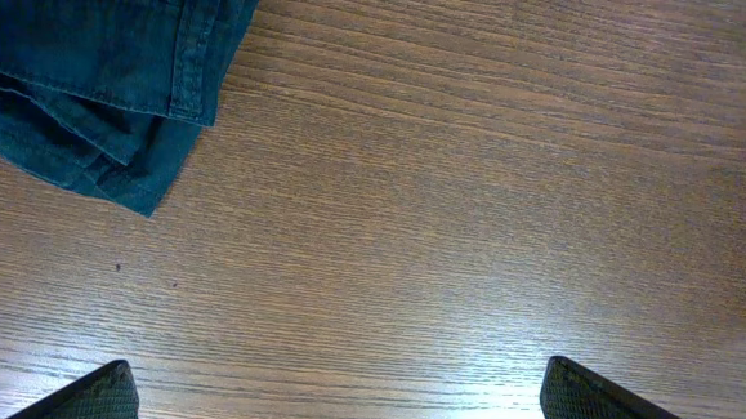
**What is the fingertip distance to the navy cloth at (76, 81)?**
0.152 meters.

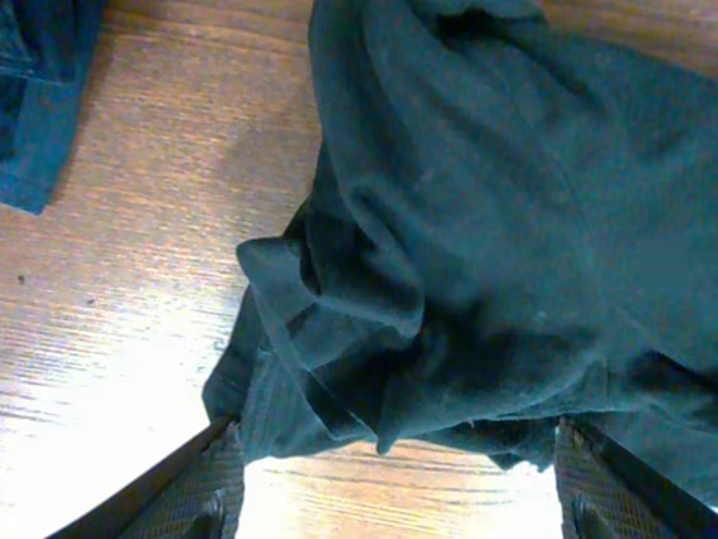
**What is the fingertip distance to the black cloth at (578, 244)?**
0.100 meters.

